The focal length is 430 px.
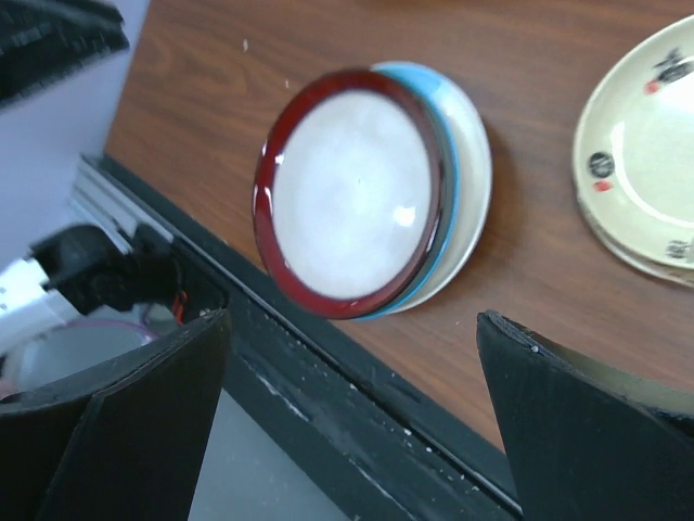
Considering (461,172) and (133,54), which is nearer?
(461,172)

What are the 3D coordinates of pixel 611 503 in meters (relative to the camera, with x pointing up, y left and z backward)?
(-0.041, -0.044, -0.073)

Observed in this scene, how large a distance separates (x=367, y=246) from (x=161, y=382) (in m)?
0.269

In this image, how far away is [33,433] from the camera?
0.194 ft

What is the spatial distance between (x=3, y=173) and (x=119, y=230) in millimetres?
177

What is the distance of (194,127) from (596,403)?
0.566 m

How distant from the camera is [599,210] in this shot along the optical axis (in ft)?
0.931

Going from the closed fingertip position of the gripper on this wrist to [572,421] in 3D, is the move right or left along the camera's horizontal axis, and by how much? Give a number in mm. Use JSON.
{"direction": "right", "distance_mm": 44}

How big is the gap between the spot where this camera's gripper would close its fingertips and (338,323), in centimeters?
28.0

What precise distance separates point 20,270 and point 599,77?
1.766 ft

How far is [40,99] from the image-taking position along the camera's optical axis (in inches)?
22.99

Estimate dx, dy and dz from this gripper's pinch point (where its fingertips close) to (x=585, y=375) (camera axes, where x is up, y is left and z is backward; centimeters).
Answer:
(-0.4, -4.9, 6.3)

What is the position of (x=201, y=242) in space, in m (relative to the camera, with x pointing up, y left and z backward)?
(0.031, 0.194, -0.536)

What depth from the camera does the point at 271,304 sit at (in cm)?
47.3

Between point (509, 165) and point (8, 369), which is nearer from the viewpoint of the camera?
point (509, 165)

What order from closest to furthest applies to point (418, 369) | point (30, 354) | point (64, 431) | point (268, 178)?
point (64, 431) → point (418, 369) → point (268, 178) → point (30, 354)

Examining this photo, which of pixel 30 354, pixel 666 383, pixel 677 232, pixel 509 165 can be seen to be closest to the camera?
pixel 677 232

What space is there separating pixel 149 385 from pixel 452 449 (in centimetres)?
33.5

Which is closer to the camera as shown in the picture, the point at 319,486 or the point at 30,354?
the point at 319,486

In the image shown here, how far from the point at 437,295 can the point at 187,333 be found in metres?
0.283

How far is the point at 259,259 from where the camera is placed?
1.577 feet

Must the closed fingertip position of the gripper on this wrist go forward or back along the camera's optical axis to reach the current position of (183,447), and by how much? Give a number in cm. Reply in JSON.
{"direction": "back", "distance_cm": 4.0}

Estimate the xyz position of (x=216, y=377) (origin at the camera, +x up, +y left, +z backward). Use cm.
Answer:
(-3.5, 4.4, -13.4)

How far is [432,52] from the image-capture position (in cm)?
37.8

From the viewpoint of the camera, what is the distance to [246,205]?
0.492m

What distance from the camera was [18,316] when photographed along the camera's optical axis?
39.7 centimetres

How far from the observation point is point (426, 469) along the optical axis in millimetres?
373
